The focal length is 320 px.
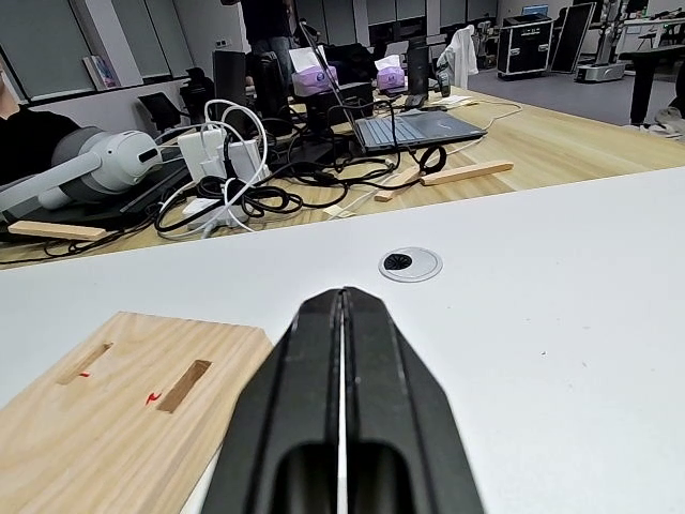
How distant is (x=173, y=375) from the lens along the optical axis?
195 millimetres

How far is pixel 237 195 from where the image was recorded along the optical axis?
42.3 centimetres

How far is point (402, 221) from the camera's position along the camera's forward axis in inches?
14.74

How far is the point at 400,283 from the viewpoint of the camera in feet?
0.92

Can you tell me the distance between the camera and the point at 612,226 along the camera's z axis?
0.989 ft

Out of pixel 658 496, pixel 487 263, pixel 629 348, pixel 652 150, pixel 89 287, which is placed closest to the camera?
pixel 658 496

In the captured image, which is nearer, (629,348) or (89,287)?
(629,348)

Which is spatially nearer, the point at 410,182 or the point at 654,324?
the point at 654,324

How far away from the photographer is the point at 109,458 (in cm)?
15.7

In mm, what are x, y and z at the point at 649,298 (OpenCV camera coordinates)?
(213, 16, 224)

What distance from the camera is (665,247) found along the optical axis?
26.5 centimetres

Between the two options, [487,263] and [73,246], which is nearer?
[487,263]

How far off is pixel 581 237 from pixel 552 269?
61 millimetres

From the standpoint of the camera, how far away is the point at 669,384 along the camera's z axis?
173 millimetres

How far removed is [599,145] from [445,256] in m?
0.41

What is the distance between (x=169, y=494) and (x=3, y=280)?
44.0cm

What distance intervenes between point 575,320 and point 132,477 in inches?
10.61

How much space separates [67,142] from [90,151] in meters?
0.05

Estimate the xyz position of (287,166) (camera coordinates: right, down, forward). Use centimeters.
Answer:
(-9.5, -18.8, 55.8)

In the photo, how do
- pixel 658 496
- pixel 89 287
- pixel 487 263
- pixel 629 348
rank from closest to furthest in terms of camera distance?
pixel 658 496 → pixel 629 348 → pixel 487 263 → pixel 89 287

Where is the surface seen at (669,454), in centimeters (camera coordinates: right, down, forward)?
(15.1, 8.3, 14.6)

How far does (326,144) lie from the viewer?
70.1 centimetres

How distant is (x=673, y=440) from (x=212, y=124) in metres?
0.57
